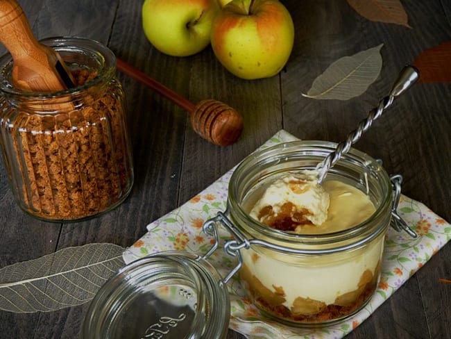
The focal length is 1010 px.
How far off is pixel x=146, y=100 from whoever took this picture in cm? The depth is 82.7 centimeters.
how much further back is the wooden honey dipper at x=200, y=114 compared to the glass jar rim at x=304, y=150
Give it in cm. Looks like 11.6 centimeters.
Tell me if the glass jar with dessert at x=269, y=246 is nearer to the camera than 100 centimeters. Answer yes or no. yes
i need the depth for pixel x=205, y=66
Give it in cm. Approximately 87.2 centimeters.
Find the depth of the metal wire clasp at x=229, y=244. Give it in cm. The metal wire clasp at x=229, y=244 sits about 57.7 centimeters away.
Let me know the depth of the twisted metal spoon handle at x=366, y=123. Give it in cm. Its depth is about 61.0 centimeters.
